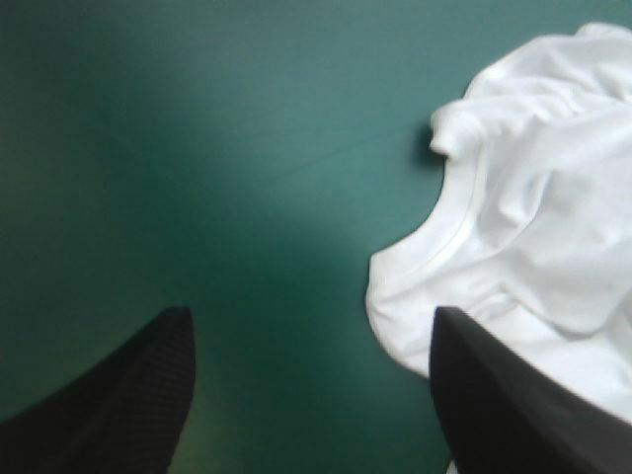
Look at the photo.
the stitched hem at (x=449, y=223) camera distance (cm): 30.6
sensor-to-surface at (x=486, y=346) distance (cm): 9.6
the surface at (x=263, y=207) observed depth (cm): 30.9
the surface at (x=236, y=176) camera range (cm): 31.0
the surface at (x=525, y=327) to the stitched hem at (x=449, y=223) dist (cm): 7.7
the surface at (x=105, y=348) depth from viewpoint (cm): 30.5
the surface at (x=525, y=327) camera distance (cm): 30.1
